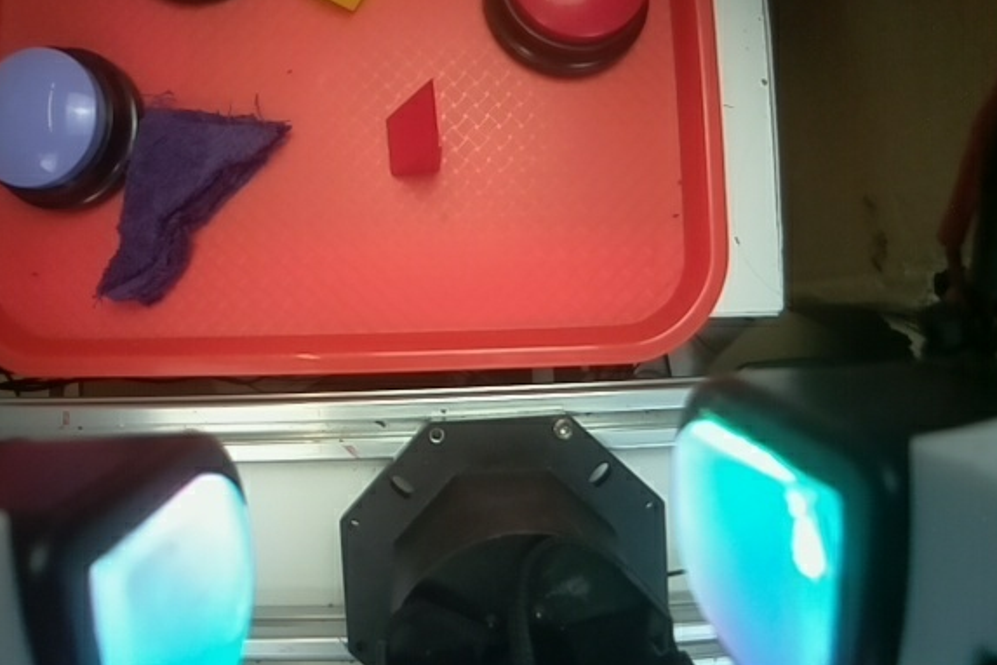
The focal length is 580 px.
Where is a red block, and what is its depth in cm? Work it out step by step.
Pixel: (411, 126)
Edge pixels: (410, 98), (416, 174)
Apparent size = sqrt((416 - 410)^2 + (174 - 98)^2) = 76 px
Actual size ≈ 3.6 cm
Depth = focal length * actual size / apparent size = 580 * 3.6 / 76 = 27.5 cm
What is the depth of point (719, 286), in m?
0.278
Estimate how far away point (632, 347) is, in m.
0.275
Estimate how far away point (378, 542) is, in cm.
24.4
